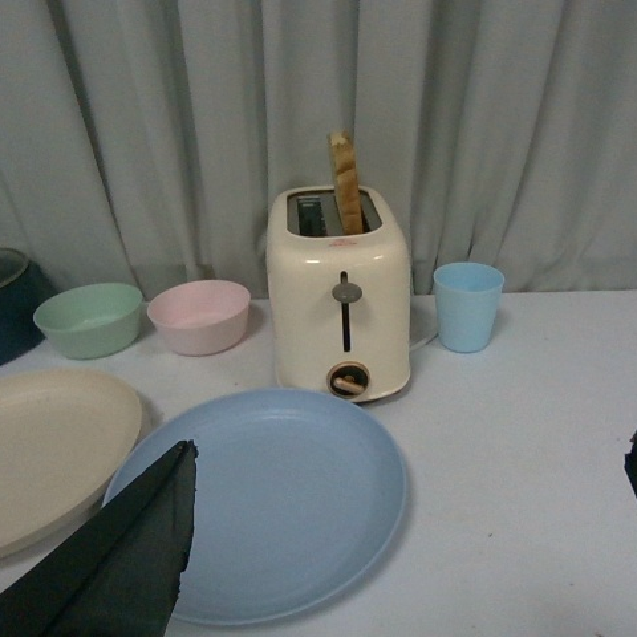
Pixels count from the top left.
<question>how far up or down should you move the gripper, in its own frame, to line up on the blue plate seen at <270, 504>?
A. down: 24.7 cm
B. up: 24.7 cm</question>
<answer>A</answer>
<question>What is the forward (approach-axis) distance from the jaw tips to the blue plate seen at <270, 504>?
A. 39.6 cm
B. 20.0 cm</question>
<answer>B</answer>
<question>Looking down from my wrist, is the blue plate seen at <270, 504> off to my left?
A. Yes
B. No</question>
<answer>A</answer>
